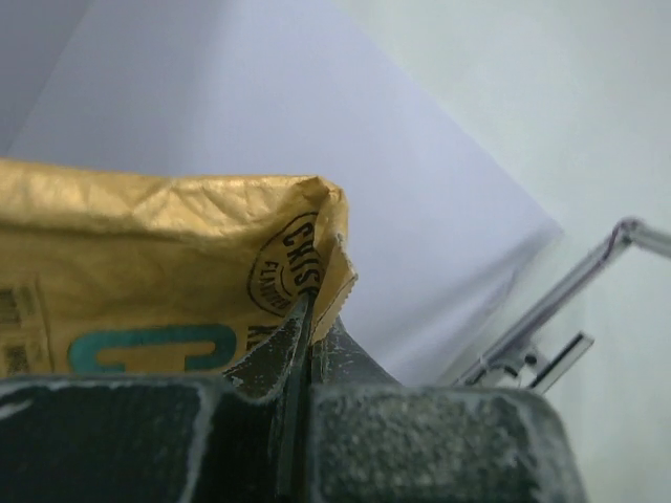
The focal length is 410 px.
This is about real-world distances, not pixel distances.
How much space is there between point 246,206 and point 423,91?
0.671 m

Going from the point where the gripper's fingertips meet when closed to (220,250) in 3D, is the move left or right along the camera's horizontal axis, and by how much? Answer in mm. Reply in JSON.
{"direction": "left", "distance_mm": 45}

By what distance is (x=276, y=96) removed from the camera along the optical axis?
29.38 inches

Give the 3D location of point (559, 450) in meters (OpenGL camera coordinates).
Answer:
(0.017, -0.015, -0.031)

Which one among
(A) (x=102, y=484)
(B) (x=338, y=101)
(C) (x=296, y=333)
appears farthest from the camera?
(B) (x=338, y=101)

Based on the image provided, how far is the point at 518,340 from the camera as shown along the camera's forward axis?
27.87 inches

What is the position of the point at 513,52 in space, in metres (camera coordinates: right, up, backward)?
(0.310, 0.349, -0.705)

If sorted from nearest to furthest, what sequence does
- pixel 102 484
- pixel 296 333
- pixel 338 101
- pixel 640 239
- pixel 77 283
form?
pixel 102 484 → pixel 296 333 → pixel 77 283 → pixel 640 239 → pixel 338 101

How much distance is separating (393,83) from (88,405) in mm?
778

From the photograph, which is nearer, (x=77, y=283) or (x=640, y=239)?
(x=77, y=283)

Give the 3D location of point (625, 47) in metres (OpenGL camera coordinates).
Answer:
(0.496, 0.352, -0.692)

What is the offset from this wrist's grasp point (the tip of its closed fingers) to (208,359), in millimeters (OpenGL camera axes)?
(-55, -26, -24)

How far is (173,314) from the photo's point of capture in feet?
0.567

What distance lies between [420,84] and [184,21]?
0.433m

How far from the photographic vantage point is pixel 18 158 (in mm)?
794

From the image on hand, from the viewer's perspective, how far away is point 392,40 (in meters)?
0.710

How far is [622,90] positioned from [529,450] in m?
0.890

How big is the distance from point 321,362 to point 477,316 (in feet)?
2.740

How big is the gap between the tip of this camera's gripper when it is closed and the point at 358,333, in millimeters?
740

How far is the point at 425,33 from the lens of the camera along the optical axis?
2.311ft

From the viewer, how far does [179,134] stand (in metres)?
0.771

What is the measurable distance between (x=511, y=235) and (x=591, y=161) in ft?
0.627

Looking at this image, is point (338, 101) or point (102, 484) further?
point (338, 101)

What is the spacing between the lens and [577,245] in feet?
2.586

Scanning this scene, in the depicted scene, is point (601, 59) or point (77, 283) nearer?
point (77, 283)

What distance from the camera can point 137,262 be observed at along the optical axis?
15.8 centimetres

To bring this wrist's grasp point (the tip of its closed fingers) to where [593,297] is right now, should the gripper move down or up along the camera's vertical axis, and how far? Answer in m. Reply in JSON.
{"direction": "down", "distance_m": 0.063}
